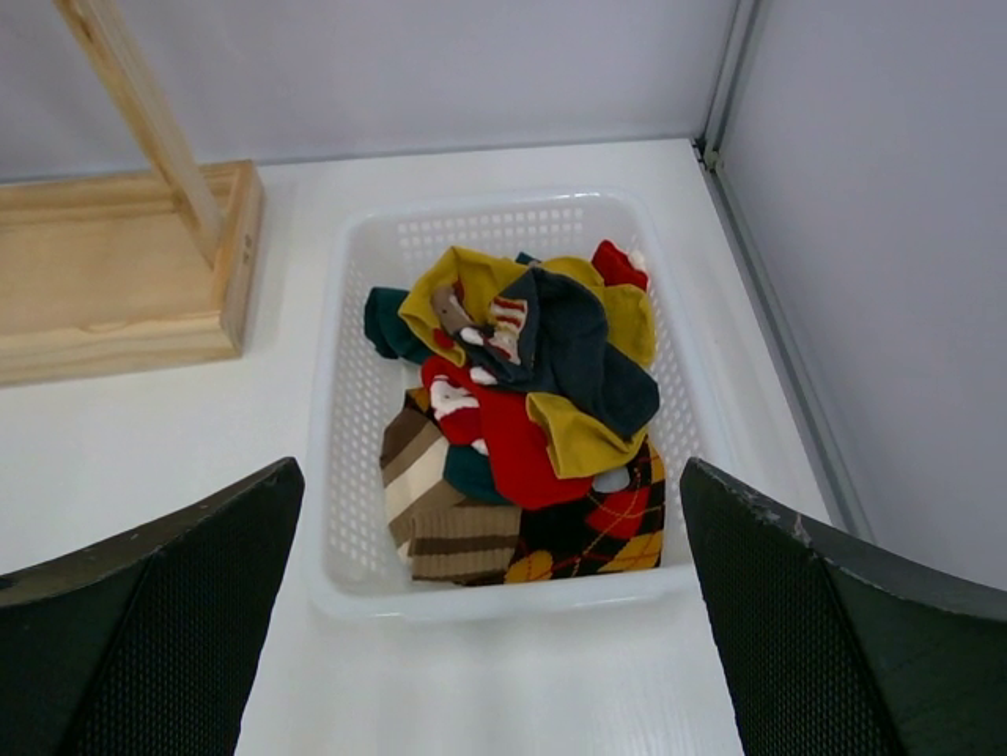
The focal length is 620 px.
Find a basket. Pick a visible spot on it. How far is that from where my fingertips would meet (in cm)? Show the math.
Where the fingertips would meet: at (487, 467), depth ≈ 14.9 cm
Basket: at (386, 248), depth ≈ 54.5 cm
Ahead = object depth − fingertip depth = 54.5 − 14.9 = 39.6 cm
Right of the fingertips ≈ -10.0 cm
Down from the fingertips ≈ -14.0 cm
Total distance = √(ahead² + right² + down²) = √(39.6² + (-10.0)² + (-14.0)²) = 43.2 cm
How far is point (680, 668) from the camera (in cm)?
41.5
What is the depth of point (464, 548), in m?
0.419
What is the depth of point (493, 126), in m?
0.751
